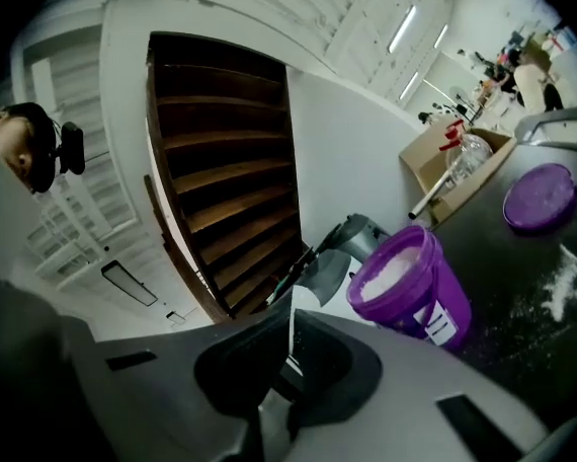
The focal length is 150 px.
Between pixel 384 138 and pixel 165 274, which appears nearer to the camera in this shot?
pixel 384 138

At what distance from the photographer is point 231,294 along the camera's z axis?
1360mm

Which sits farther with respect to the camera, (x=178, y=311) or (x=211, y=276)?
(x=178, y=311)

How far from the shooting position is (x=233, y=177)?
1.090 m

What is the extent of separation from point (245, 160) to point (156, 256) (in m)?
1.741

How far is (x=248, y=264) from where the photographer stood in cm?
141.0

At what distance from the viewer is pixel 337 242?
3.496 ft

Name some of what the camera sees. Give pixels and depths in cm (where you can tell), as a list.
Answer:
- thin white scoop (292, 325)
- tub (420, 297): 12.8 cm
- lid (539, 195)

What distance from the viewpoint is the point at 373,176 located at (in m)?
1.226

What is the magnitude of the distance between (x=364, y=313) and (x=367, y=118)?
1.494 m

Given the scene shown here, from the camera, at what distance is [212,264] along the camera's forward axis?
112.2 centimetres

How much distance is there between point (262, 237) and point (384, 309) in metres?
1.490

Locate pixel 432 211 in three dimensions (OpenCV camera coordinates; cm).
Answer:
(64.8, -9.4, 52.8)

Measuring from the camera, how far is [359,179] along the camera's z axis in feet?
4.276

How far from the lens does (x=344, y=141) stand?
123.4 centimetres

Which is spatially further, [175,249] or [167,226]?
[175,249]

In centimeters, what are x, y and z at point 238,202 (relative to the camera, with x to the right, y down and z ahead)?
(-41.6, -24.0, 123.3)

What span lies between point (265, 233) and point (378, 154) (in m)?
1.300
